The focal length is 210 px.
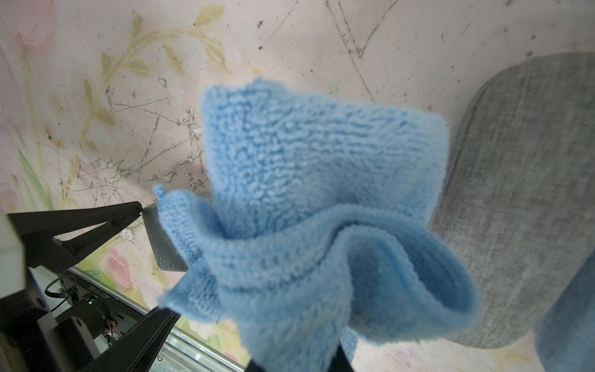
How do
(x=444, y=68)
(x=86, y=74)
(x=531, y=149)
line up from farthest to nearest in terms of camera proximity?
(x=86, y=74), (x=444, y=68), (x=531, y=149)

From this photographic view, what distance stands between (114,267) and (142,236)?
0.11 meters

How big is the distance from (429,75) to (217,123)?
131mm

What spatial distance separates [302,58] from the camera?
0.14 m

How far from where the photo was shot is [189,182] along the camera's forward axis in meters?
0.22

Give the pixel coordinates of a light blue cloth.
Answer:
[321,193]

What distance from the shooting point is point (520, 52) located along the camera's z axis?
0.11m

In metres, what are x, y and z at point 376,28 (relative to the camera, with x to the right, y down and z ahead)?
(0.049, -0.087, 0.126)

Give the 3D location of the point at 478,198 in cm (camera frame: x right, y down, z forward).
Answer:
(9.3, 0.7, 10.5)

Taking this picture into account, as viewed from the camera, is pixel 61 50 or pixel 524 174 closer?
pixel 524 174

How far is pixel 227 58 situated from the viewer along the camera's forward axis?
162mm

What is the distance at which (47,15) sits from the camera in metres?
0.21

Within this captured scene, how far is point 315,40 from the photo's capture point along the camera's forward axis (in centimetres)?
13.8

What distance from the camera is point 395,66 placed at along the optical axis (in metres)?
0.13

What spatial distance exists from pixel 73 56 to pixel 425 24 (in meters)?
0.32

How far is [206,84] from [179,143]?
0.06 metres

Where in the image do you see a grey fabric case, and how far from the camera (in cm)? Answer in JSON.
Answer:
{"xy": [514, 193], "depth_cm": 9.7}

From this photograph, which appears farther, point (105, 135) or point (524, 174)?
point (105, 135)

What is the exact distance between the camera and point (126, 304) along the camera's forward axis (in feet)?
1.13
